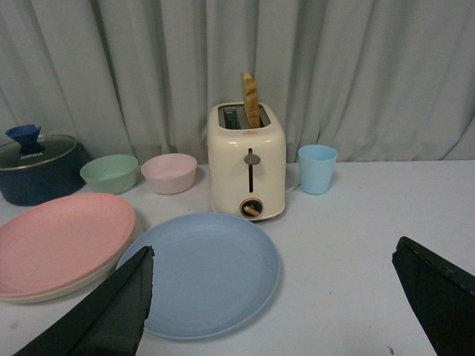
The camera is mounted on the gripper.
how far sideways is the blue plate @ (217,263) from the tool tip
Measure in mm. left 40 millimetres
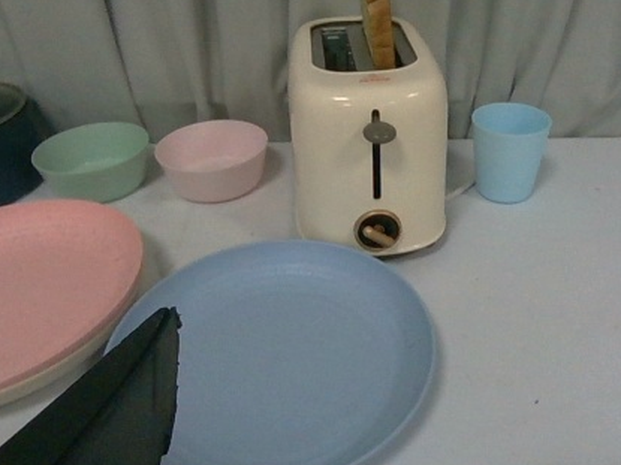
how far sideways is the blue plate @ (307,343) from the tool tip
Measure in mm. left 40 millimetres
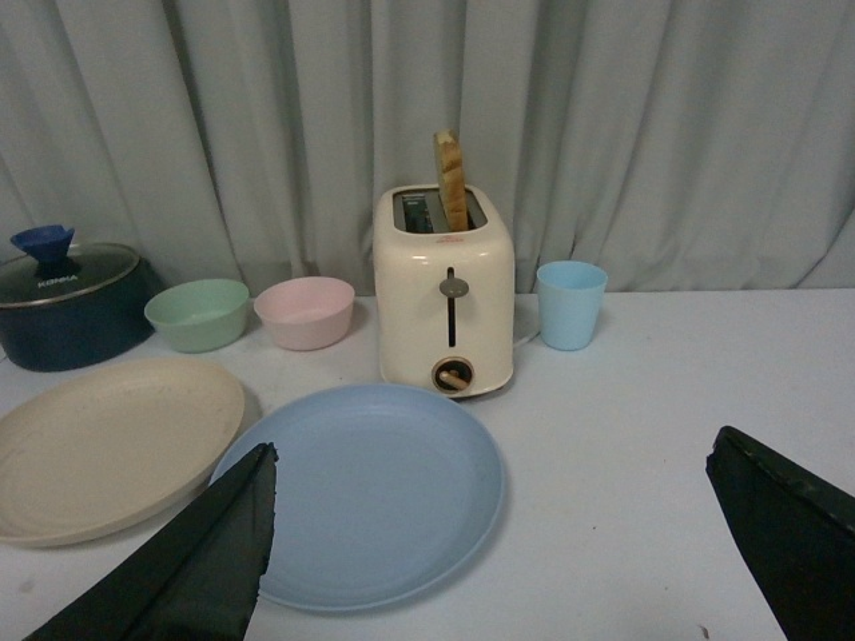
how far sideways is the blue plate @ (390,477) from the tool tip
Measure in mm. left 40 millimetres
